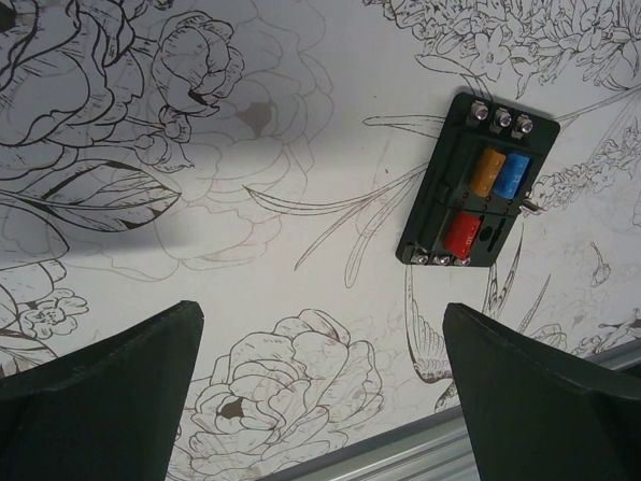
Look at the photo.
How far do the fingertips need to slide left or right to match up with the orange fuse at (488, 167)? Round it. Write numbers in words.
Right: seven centimetres.
Left/right offset of the red fuse at (459, 237) with respect to the end effector? Round it. Write numbers in words.
Right: seven centimetres.
Gripper pointing at the blue fuse at (504, 187) with under 4.4 centimetres of offset from its axis? Write 1 for yes and 0 for no.
0
Is the red fuse at (459, 237) beyond where the jaws end up after a 3 centimetres advance along their pointing direction? Write 1 for yes and 0 for no.
1
The fuse box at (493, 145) - right of the hand or not? Write 1 for yes and 0 for no.
1
What is the distance between the camera and the fuse box? Round it. Write numbers in words.
Eighteen centimetres.
